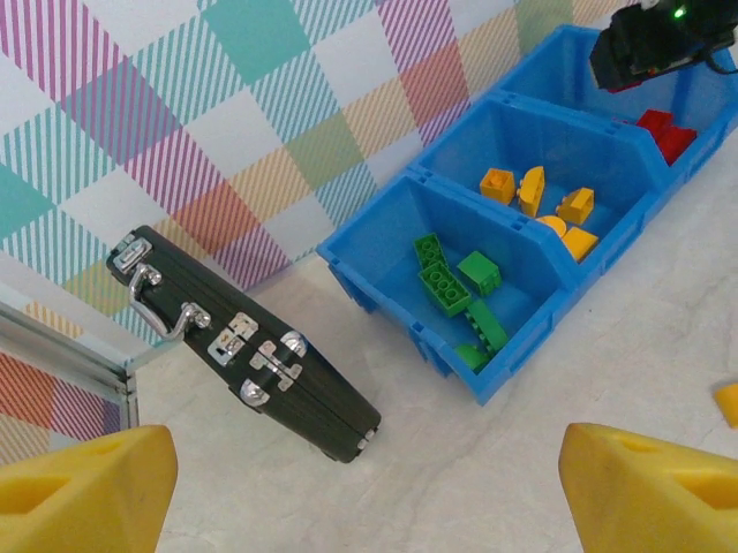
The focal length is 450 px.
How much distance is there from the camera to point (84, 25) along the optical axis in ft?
1.399

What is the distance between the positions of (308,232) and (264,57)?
0.262m

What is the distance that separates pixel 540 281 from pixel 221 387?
1.398ft

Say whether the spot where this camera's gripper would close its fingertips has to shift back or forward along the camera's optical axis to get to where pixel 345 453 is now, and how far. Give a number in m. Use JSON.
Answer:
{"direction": "forward", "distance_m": 0.360}

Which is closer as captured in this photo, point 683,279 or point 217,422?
point 683,279

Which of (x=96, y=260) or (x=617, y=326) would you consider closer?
(x=617, y=326)

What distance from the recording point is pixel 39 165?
48.9cm

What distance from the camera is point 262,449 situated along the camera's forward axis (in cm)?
53.7

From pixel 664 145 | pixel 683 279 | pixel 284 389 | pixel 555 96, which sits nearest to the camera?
pixel 284 389

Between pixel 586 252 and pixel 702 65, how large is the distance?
0.823 feet

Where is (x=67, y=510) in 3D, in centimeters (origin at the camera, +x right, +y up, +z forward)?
(-4.0, -3.2, 6.1)

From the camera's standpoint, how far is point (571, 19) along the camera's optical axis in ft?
2.064

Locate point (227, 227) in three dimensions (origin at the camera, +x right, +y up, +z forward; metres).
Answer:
(-0.189, 0.071, 0.635)

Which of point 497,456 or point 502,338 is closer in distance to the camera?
point 497,456

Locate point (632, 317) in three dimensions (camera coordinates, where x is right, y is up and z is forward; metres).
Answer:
(0.282, -0.041, 0.470)

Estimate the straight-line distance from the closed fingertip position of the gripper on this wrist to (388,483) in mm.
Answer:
412

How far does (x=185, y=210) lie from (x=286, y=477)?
35.7cm

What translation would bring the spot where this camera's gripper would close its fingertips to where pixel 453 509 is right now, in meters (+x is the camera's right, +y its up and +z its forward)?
(0.086, -0.186, 0.337)

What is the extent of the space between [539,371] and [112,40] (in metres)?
0.546

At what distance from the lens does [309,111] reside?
0.570 metres

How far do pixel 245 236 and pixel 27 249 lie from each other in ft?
0.864

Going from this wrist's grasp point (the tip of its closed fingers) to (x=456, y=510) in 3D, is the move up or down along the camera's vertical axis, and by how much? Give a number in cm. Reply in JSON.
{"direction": "down", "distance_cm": 18.7}

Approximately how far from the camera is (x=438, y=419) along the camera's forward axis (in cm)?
48.3

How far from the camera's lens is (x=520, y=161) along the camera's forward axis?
607 millimetres

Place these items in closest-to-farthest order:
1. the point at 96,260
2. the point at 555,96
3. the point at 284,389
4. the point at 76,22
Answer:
the point at 284,389 < the point at 76,22 < the point at 96,260 < the point at 555,96

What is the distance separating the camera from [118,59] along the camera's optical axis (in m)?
0.454

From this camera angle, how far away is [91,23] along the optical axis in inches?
16.81
